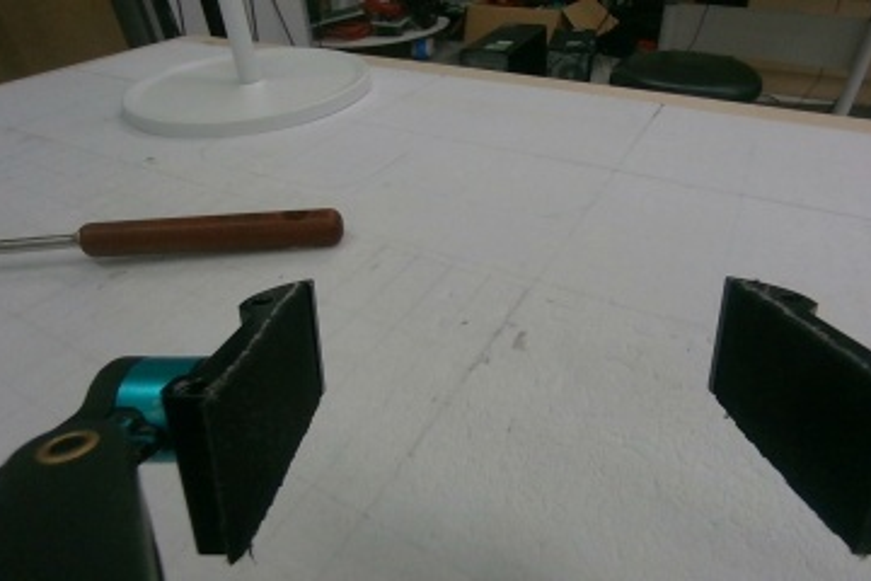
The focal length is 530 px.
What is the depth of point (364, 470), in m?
0.166
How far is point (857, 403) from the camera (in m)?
0.067
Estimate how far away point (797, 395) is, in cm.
7.8
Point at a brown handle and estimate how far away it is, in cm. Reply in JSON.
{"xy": [264, 231], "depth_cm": 25.6}
